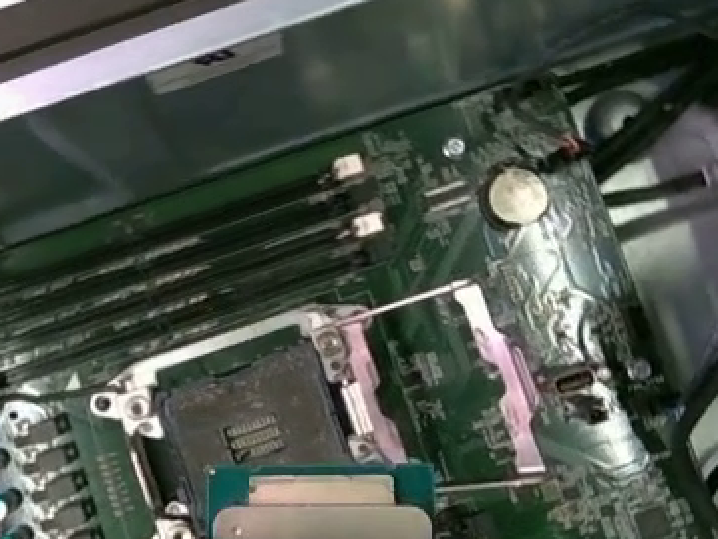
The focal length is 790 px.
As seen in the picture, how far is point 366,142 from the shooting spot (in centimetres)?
28.4

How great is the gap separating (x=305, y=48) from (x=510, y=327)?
0.141 m

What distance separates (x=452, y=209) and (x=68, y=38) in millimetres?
177

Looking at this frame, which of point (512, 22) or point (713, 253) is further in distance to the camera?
point (713, 253)

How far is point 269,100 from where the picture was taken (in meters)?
0.214

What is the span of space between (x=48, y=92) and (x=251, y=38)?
0.116 ft

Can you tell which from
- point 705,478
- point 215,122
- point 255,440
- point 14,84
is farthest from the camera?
point 705,478

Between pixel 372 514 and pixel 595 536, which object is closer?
pixel 372 514

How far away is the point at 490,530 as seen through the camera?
272mm

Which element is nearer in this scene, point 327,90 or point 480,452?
point 327,90

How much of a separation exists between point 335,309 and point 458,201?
0.058 meters

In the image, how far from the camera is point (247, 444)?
0.877 feet

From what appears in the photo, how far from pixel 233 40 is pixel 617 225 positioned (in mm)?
211

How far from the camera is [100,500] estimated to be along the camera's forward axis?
26.8 cm

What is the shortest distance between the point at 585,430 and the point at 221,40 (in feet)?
0.678

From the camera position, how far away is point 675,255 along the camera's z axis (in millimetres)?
306

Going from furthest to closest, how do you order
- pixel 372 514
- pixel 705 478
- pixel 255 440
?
pixel 705 478
pixel 255 440
pixel 372 514

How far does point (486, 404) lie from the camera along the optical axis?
11.09 inches

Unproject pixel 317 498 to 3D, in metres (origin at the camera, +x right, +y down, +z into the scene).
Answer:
(-0.008, 0.045, 0.154)

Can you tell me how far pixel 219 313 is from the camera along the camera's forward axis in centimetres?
27.3

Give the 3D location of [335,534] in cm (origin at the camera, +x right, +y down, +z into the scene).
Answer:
(-0.5, 5.0, 15.1)

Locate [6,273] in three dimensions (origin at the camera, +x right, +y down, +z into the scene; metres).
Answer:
(-0.124, 0.001, 0.268)

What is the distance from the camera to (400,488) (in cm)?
15.9
